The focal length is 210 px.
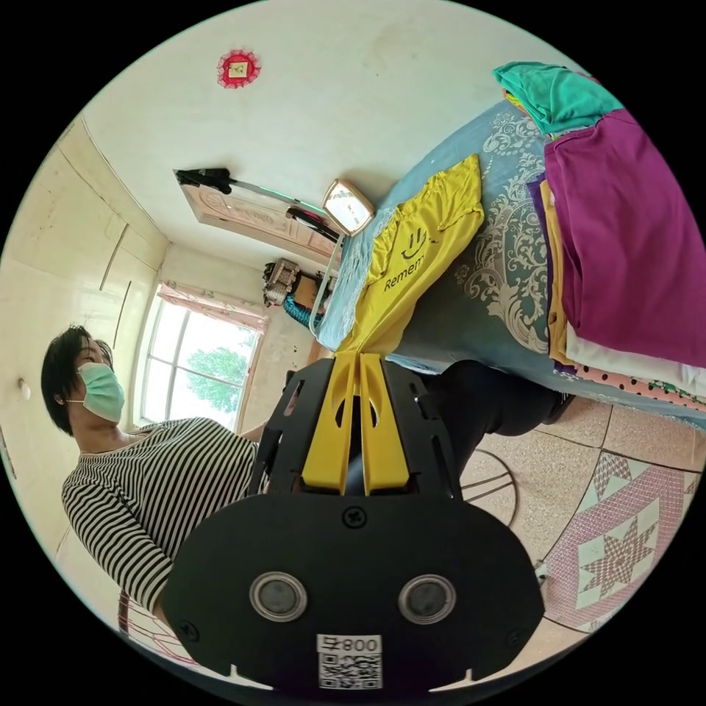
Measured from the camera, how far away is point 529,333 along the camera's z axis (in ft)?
0.855

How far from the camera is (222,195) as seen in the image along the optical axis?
55.87 inches

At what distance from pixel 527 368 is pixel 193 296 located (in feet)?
13.769

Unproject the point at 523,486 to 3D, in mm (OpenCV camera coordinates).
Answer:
(670, 501, 563)

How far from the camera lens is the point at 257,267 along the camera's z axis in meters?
3.195

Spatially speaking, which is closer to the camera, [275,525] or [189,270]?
[275,525]

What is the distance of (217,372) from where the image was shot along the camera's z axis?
11.099 ft

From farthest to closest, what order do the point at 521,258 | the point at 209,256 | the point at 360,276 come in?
the point at 209,256 > the point at 360,276 > the point at 521,258

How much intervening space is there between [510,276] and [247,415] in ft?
13.585

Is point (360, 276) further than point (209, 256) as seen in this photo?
No

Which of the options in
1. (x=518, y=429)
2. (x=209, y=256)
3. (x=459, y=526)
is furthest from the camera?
(x=209, y=256)

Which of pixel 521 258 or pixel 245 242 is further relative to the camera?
pixel 245 242

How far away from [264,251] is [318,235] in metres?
1.100

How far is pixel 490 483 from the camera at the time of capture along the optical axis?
0.685m

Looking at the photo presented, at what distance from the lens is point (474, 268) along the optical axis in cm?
39.5

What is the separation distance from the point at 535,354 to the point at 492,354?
9.3cm

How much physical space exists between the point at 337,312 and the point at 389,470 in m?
1.288

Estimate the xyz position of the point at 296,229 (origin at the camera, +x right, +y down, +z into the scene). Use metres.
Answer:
(-0.658, -1.444, 1.957)

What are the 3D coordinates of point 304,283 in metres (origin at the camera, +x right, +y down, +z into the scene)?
(-0.775, -1.163, 2.922)

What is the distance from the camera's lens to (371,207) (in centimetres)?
117.4

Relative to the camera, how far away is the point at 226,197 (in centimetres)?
144.3

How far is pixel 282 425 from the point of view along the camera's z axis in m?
0.074

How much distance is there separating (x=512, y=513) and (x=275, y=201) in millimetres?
2621
